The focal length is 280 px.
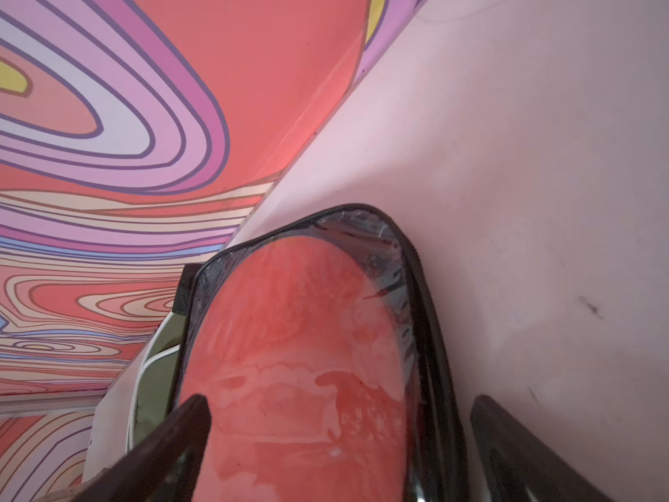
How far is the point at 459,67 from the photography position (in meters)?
0.149

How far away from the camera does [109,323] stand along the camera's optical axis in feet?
1.551

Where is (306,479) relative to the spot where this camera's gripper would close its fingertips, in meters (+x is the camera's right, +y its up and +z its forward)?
(-0.013, -0.032, 0.014)

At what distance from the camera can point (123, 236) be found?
33.3 centimetres

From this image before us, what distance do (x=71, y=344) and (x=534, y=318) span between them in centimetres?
68.1

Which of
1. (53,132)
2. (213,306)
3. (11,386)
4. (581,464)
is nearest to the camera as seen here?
(581,464)

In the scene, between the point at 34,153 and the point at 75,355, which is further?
the point at 75,355

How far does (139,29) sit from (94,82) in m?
0.055

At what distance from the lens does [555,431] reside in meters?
0.087

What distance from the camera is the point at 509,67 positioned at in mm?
128

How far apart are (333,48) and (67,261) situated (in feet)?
1.259

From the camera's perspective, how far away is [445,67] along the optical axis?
6.10 inches

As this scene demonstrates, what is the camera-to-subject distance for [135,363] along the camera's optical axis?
1.632 ft

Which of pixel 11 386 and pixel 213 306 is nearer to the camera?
pixel 213 306

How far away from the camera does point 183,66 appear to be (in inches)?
8.41

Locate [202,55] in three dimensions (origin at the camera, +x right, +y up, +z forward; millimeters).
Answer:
(-97, 135, 211)

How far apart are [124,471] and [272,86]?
0.244 metres

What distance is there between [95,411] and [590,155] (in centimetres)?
93.5

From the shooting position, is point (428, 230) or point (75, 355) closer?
point (428, 230)

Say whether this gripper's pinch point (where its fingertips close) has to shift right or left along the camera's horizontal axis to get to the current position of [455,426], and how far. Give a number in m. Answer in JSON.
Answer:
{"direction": "right", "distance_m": 0.040}

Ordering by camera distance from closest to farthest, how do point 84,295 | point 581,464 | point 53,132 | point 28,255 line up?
point 581,464, point 53,132, point 28,255, point 84,295

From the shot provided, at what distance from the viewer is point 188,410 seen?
8.2cm

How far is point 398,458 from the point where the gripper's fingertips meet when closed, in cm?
2.5

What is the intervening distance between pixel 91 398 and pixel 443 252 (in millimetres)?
921

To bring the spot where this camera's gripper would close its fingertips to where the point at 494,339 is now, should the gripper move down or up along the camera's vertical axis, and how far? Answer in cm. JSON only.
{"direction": "up", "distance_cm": 1.9}

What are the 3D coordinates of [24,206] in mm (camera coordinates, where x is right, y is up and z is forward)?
(-303, 41, 279)

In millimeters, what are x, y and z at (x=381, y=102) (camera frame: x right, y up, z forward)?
(31, 93, 188)
